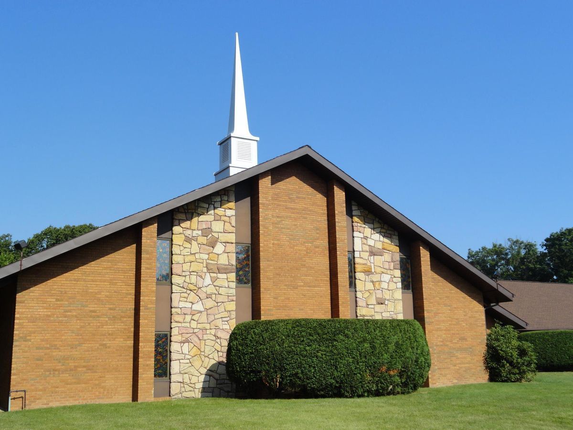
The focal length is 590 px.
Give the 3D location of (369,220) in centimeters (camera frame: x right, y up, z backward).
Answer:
(295, -20, -2092)

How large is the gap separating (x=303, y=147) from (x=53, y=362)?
999 cm

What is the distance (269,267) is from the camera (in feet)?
60.7

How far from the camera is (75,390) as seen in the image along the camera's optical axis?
607 inches

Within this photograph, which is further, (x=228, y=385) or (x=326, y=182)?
(x=326, y=182)

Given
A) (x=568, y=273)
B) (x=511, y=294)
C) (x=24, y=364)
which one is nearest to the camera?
(x=24, y=364)

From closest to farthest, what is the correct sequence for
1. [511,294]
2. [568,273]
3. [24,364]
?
[24,364] < [511,294] < [568,273]

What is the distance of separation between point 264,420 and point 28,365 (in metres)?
6.60

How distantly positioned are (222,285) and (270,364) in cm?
320

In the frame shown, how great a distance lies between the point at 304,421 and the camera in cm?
1248

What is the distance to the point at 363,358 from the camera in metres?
16.5

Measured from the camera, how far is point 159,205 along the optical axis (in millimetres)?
16750

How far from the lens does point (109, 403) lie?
1570cm

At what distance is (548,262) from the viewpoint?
190 feet

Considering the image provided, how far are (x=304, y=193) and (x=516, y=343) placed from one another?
9.42 metres

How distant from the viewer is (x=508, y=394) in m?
16.8

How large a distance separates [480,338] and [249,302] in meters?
9.24

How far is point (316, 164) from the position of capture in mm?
20031

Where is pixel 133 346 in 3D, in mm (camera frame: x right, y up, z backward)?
(-4270, -3657, -16406)

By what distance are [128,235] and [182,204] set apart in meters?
1.78

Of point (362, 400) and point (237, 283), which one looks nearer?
point (362, 400)

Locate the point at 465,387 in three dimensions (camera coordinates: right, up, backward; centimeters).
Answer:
(584, -561, -1916)

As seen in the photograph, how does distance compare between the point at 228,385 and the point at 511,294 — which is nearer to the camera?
the point at 228,385
